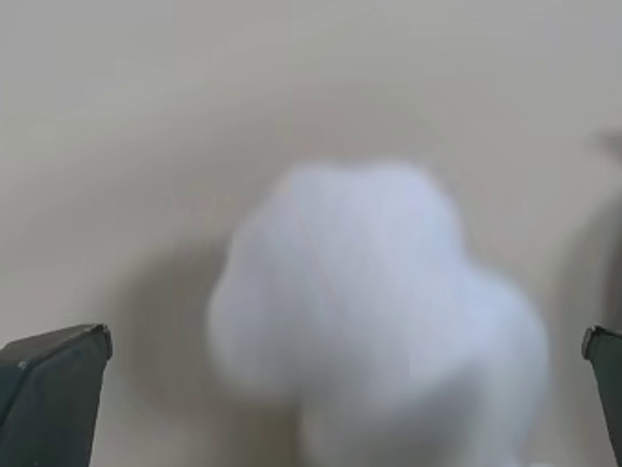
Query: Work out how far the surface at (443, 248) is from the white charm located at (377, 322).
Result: about 1.9 cm
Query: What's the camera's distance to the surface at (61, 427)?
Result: about 8.1 cm
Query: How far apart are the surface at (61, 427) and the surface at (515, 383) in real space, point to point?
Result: about 7.7 cm
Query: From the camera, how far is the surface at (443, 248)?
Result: about 12.5 cm
